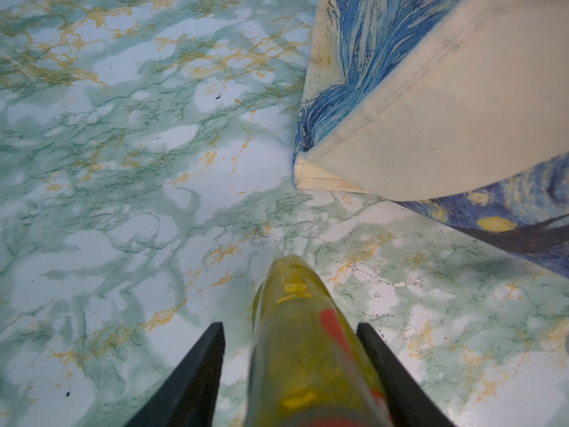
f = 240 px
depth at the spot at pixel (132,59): 26.5 cm
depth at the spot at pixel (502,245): 14.2 cm
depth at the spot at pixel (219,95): 25.9 cm
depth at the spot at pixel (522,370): 20.5 cm
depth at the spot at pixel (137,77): 26.0 cm
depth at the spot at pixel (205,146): 24.3 cm
